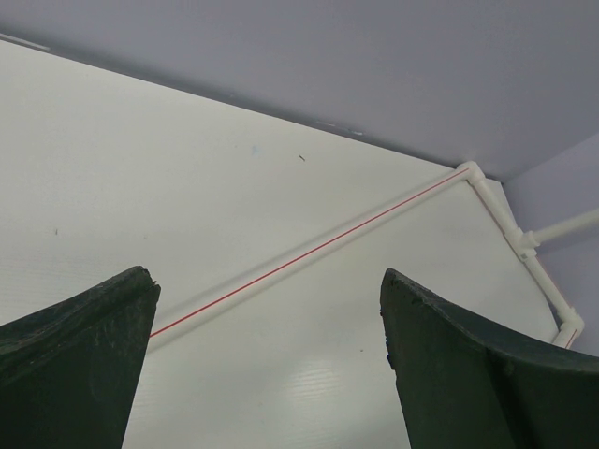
Which is farther out, the spot at (172, 358) or the spot at (365, 136)?
A: the spot at (365, 136)
B: the spot at (172, 358)
A: the spot at (365, 136)
Distance of the spot at (265, 423) relative to the spot at (52, 407)?
A: 122.4 cm
B: 69.9 cm
C: 39.9 cm
D: 214.5 cm
C: 39.9 cm
Find the depth of the spot at (52, 407).
A: 8.0 cm
B: 5.3 cm
A: 8.0 cm
Please report the distance between the lens and the spot at (90, 353).
A: 19.3 cm
B: 9.6 cm
B: 9.6 cm
